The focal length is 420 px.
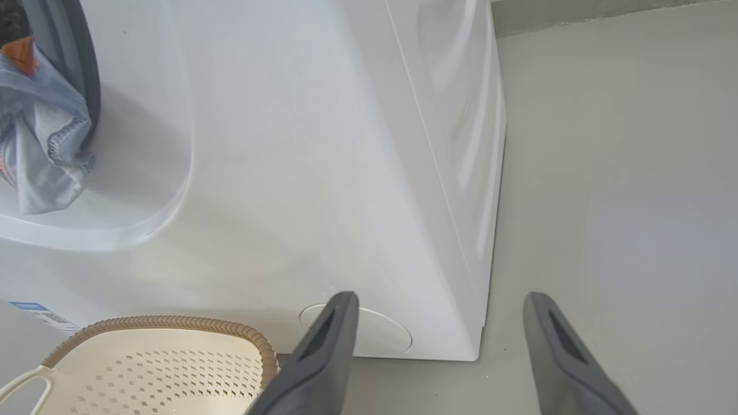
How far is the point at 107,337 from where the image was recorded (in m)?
0.450

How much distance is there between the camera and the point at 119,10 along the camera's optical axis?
0.219 m

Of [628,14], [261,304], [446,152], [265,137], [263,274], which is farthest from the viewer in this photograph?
[628,14]

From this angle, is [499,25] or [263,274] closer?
[263,274]

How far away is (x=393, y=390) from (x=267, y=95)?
0.328 metres

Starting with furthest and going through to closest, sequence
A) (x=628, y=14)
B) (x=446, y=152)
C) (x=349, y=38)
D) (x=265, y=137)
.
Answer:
(x=628, y=14), (x=446, y=152), (x=265, y=137), (x=349, y=38)

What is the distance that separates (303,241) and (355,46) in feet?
0.480

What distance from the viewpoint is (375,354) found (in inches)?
16.48

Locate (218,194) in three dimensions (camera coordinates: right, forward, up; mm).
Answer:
(-93, 279, 7)

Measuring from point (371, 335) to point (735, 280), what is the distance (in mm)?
357

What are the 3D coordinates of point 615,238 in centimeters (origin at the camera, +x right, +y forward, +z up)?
(27.7, 43.7, -3.4)

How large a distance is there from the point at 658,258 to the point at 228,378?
0.473m

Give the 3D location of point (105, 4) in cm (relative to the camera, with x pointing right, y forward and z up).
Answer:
(-12.4, 21.9, 9.6)

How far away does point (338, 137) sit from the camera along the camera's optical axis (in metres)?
0.218

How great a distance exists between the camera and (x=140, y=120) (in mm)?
274

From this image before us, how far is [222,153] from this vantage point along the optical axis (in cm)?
25.0

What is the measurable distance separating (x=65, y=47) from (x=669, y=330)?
49.6cm

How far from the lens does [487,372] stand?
15.48 inches

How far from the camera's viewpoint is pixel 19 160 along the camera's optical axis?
284 millimetres

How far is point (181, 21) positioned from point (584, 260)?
1.381 ft

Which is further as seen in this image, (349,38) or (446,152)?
(446,152)

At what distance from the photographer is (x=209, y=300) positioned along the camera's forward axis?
1.336 feet
